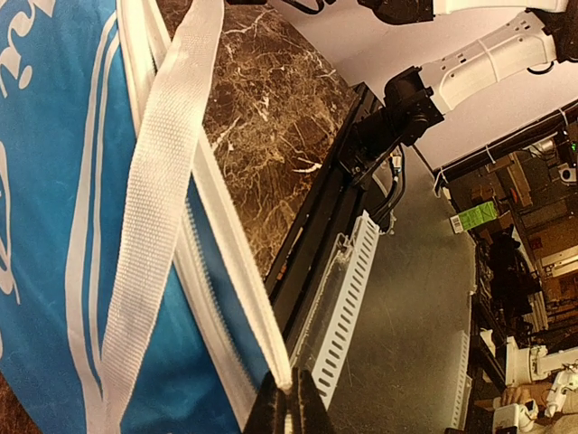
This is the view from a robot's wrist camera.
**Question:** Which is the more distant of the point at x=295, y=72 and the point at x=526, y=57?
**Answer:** The point at x=295, y=72

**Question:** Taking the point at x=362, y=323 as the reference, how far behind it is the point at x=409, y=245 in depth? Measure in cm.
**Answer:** 13.8 cm

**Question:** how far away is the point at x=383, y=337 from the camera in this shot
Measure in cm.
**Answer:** 35.8 cm

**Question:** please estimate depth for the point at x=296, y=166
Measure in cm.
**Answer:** 36.6 cm

